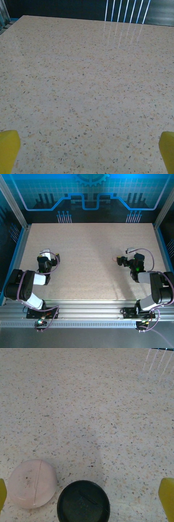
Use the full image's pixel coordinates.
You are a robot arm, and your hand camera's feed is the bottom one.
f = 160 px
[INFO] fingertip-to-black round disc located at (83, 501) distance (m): 0.06
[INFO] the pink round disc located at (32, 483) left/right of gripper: left
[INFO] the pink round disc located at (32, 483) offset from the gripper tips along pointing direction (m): 0.04
